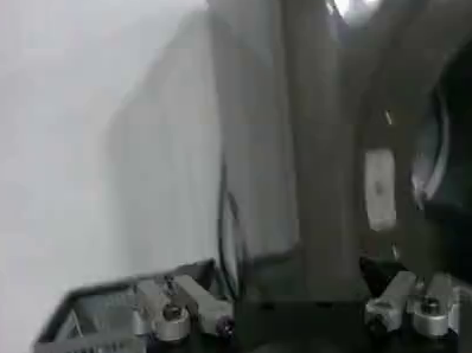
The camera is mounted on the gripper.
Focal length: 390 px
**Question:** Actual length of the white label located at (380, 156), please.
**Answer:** 3.6 inches

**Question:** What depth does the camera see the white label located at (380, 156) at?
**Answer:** 16.8 inches

